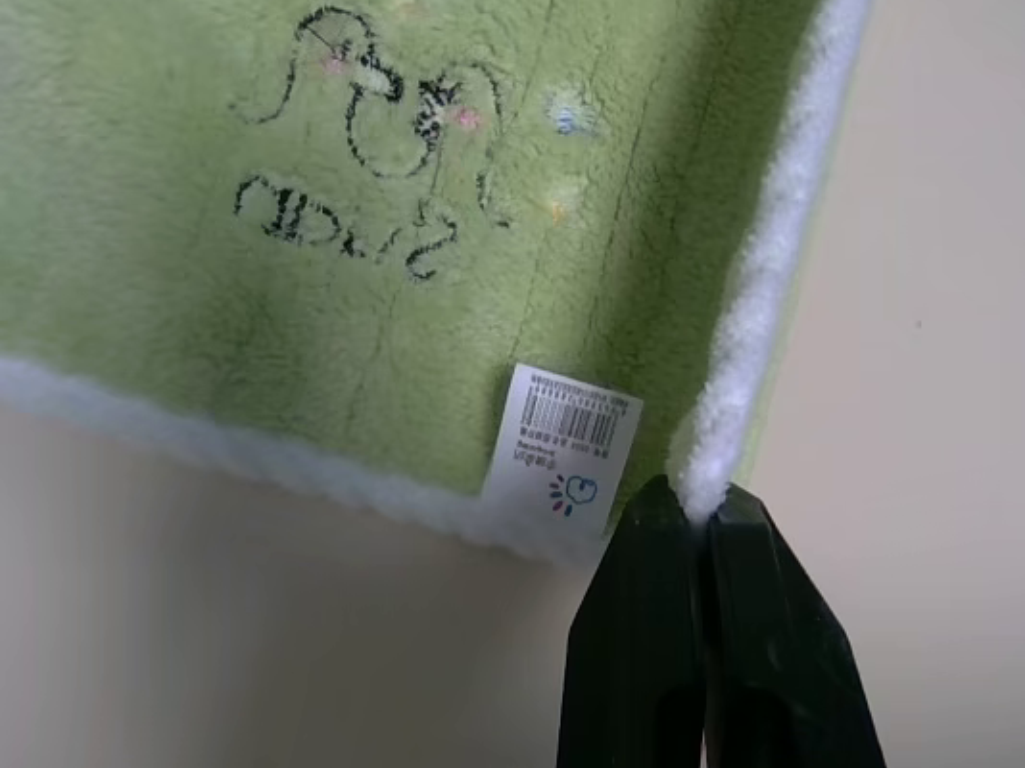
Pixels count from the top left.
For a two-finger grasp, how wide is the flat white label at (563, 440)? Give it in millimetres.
~23 mm
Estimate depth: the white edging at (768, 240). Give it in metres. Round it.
~0.11 m
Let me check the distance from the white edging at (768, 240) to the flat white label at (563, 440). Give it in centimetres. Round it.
~5 cm
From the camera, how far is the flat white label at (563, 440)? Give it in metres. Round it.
~0.13 m
